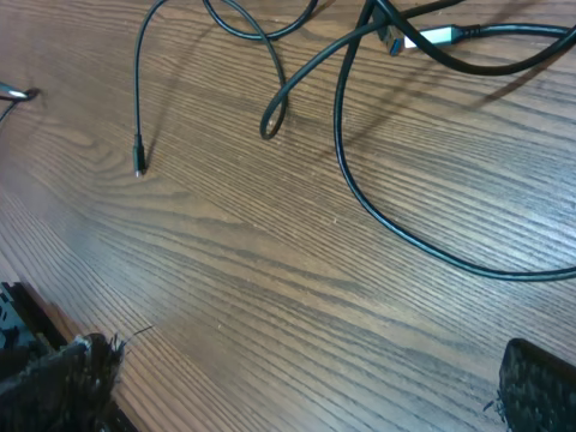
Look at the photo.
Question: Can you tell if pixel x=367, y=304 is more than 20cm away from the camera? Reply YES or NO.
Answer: YES

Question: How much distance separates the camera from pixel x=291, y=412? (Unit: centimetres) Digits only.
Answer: 25.8

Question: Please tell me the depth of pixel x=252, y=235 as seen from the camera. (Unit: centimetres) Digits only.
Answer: 29.9

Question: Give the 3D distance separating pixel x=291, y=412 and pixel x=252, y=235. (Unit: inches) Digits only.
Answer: 4.9

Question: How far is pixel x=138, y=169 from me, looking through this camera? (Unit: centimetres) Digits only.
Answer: 38.9

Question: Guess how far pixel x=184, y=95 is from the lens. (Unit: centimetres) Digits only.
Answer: 37.3

